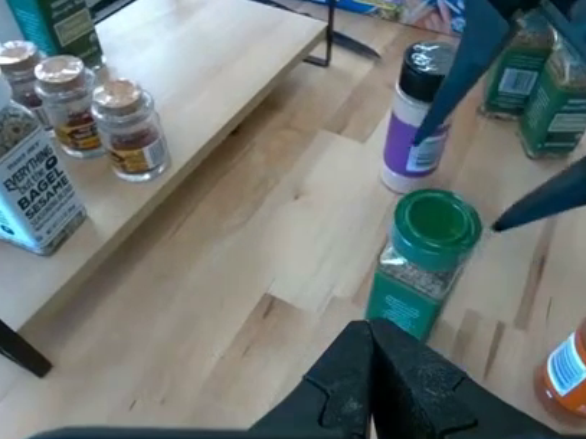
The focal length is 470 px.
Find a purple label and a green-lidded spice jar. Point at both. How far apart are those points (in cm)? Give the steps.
Purple label: pixel (411, 161), depth ~ 36.5 cm
Green-lidded spice jar: pixel (570, 89), depth ~ 36.7 cm
Offset in the image plane ~ 14.1 cm
Depth offset = 36.7 - 36.5 = 0.2 cm
Straight-line distance = sqrt(offset in the image plane**2 + depth offset**2) = sqrt(14.1**2 + 0.2**2) = 14.1 cm
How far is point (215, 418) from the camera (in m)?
0.279
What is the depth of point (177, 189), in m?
0.388
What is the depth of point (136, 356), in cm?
30.0
